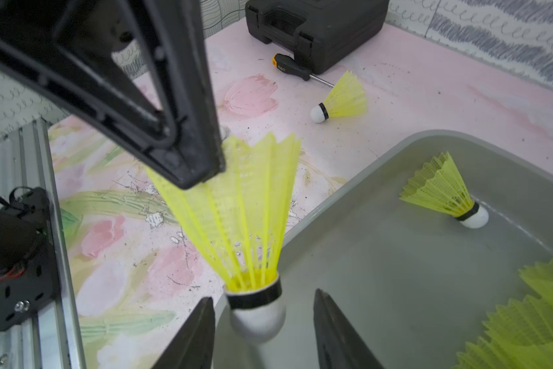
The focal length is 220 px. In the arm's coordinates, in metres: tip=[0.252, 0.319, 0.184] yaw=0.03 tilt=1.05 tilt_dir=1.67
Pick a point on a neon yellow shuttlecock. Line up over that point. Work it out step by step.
Neon yellow shuttlecock: pixel (487, 364)
Where the gripper would land: (263, 307)
Offset right in the picture ≈ 0.176 m
Offset up in the picture ≈ -0.026 m
Picture right, in the arm's axes = (cos(yaw), sin(yaw)) = (cos(0.03), sin(0.03)) = (1.000, 0.030)
Picture up, in the arm's axes = (-sin(yaw), cos(yaw)) = (-0.030, 1.000)
Move = offset right · picture right + offset up · picture up = 0.176 · (1.000, 0.030) + (-0.026) · (-0.030, 1.000) = (0.177, -0.021) m
New position = tip + move = (0.252, 0.319) + (0.177, -0.021) = (0.429, 0.298) m
Distance to move = √(0.177² + (-0.021)²) = 0.178 m
Lined up before the move (within 0.02 m)? 0.178 ≥ 0.02, so no
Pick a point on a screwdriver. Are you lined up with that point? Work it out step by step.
Screwdriver: pixel (284, 62)
Where the gripper would land: (263, 307)
Offset right in the picture ≈ 0.021 m
Offset up in the picture ≈ 0.401 m
Picture right, in the arm's axes = (cos(yaw), sin(yaw)) = (cos(0.03), sin(0.03)) = (1.000, 0.030)
Picture up, in the arm's axes = (-sin(yaw), cos(yaw)) = (-0.030, 1.000)
Move = offset right · picture right + offset up · picture up = 0.021 · (1.000, 0.030) + 0.401 · (-0.030, 1.000) = (0.009, 0.402) m
New position = tip + move = (0.252, 0.319) + (0.009, 0.402) = (0.261, 0.721) m
Distance to move = √(0.009² + 0.402²) = 0.402 m
Lined up (within 0.02 m)? 0.402 ≥ 0.02, so no
